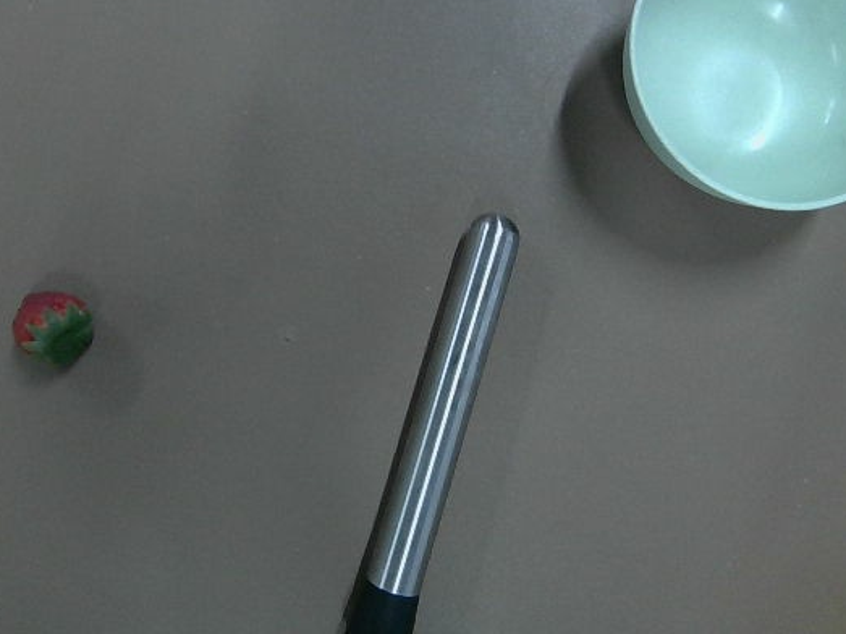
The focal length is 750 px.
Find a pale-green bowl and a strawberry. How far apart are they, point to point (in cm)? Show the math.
Pale-green bowl: at (775, 34), depth ~ 35.7 cm
Strawberry: at (52, 325), depth ~ 32.1 cm
Difference in the image plane ~ 35.5 cm
Depth difference = 35.7 - 32.1 = 3.6 cm
Total distance = sqrt(difference in the image plane**2 + depth difference**2) = sqrt(35.5**2 + 3.6**2) = 35.7 cm
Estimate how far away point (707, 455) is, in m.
0.354
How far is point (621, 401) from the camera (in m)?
0.354
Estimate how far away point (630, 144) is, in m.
0.365
